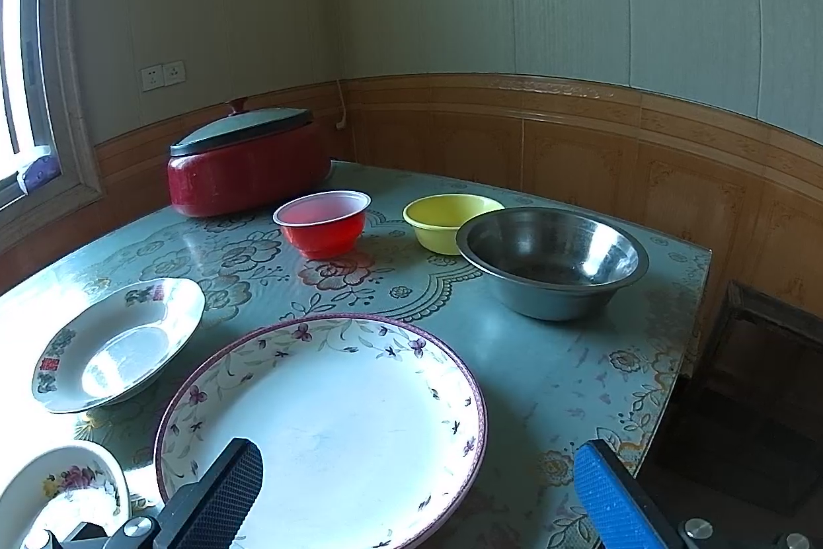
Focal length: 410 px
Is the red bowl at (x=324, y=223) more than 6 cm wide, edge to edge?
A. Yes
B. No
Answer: A
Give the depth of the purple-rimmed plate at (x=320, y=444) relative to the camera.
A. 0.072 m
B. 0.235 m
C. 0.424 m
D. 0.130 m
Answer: B
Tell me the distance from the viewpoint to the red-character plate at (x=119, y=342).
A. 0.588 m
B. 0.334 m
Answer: B
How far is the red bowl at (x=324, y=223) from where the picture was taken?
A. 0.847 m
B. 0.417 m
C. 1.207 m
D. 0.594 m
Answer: B
